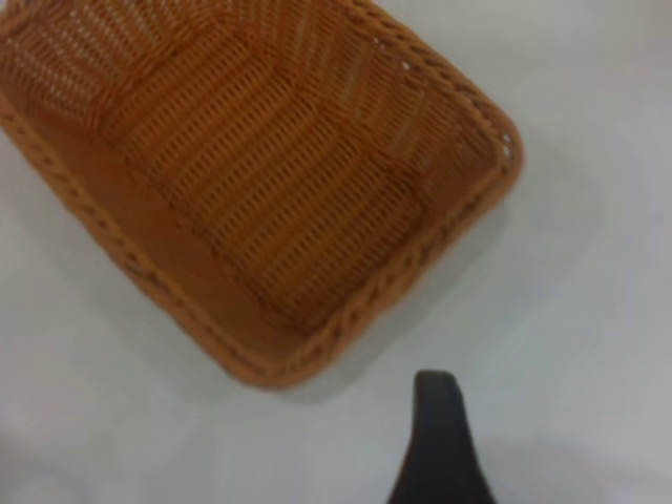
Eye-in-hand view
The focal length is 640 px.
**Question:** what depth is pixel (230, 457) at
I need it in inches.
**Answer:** 15 inches.

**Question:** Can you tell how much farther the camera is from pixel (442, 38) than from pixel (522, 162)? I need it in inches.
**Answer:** 6 inches.

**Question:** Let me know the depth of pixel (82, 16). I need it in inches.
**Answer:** 16 inches.

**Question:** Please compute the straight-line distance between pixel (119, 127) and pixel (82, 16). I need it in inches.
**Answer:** 3 inches.

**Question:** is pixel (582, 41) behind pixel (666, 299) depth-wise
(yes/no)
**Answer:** Yes.

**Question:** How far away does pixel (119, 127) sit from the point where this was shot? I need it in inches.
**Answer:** 18 inches.

